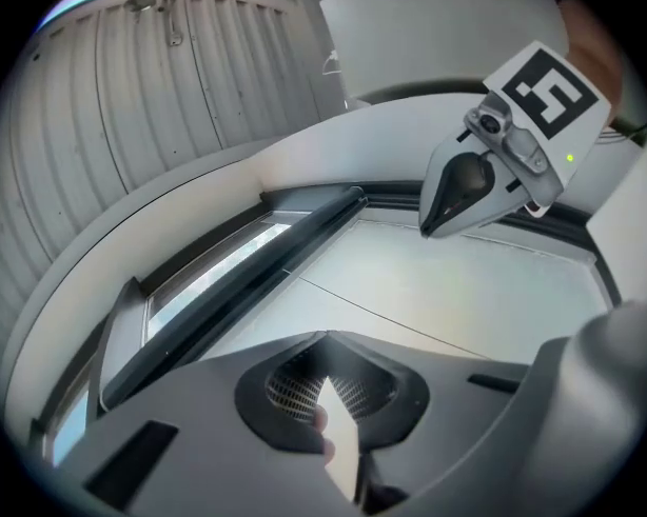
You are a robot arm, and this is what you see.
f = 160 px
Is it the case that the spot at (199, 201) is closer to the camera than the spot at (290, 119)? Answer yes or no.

Yes.

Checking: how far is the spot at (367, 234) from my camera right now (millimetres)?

The spot at (367, 234) sits about 463 mm away.

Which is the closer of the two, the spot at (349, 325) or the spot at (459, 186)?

The spot at (459, 186) is closest.

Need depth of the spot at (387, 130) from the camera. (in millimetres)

Maybe 377 mm.

